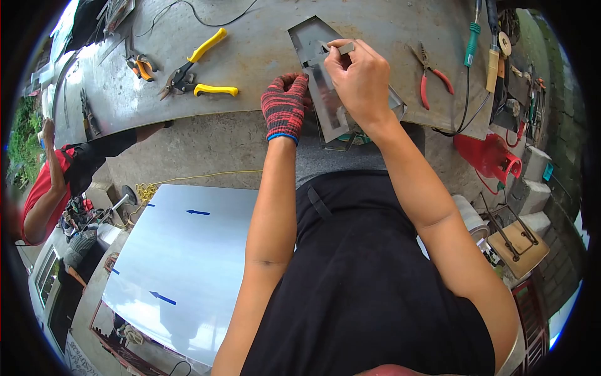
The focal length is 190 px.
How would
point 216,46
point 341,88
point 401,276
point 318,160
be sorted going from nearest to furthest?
point 401,276 → point 341,88 → point 216,46 → point 318,160

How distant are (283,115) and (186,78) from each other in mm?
290

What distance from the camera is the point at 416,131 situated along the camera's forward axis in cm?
46.7

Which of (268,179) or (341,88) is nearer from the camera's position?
(341,88)

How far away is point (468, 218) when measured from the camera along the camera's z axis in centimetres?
119.8

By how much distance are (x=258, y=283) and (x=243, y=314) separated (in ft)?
0.19

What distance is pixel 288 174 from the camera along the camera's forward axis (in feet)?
1.05

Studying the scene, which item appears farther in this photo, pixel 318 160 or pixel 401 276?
pixel 318 160

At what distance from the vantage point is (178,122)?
1169mm

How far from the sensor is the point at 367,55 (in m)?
0.19

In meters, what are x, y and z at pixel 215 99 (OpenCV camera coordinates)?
(-0.198, -0.200, 0.378)

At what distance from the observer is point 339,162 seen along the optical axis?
49.8cm

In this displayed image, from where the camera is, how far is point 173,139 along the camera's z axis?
124.4 centimetres

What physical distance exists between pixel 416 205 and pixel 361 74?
231 millimetres

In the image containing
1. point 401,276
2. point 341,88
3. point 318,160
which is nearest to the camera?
point 401,276

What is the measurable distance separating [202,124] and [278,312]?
4.300ft

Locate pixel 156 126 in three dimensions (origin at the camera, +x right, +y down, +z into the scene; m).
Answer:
(-1.034, -0.426, 1.032)

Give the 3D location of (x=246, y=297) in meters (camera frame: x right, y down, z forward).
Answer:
(-0.086, 0.172, 0.253)

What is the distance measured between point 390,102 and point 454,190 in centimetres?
154.5

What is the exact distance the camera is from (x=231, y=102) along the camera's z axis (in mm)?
382

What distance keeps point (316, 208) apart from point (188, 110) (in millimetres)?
401

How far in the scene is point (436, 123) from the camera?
36.6 cm

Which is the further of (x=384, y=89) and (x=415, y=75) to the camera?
(x=415, y=75)
